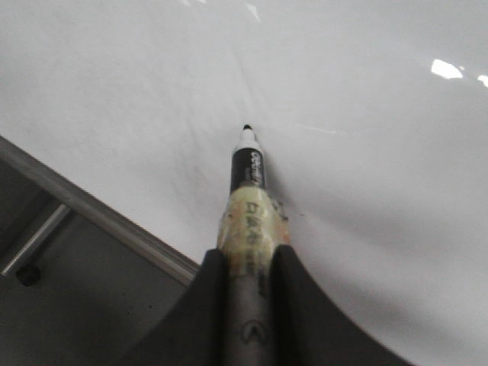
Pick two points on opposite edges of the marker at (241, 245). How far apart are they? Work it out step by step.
True size ≈ 1.8 cm
Opposite edges: (217, 245), (277, 245)
Apparent size = 277 - 217 = 60 px
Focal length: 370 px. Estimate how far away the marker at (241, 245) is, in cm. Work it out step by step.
Distance from the camera = focal length × true size / apparent size = 370 × 1.8 / 60 = 11.1 cm
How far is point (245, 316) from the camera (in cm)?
9.1
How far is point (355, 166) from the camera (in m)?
0.17
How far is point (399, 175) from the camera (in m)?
0.16
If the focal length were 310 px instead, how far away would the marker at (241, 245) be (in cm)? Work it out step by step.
Distance from the camera = focal length × true size / apparent size = 310 × 1.8 / 60 = 9.3 cm
